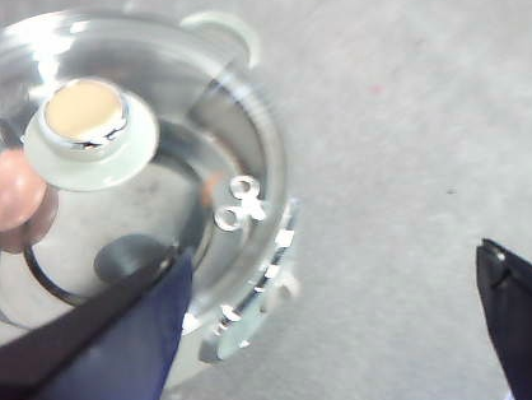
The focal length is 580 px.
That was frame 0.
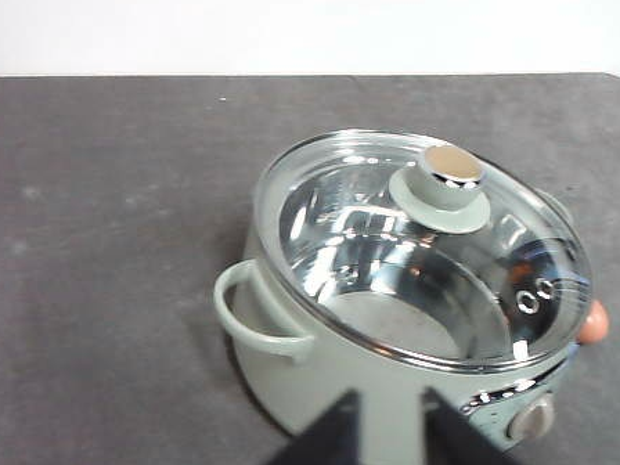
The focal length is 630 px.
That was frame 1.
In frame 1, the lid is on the right.
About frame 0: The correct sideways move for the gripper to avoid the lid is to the right.
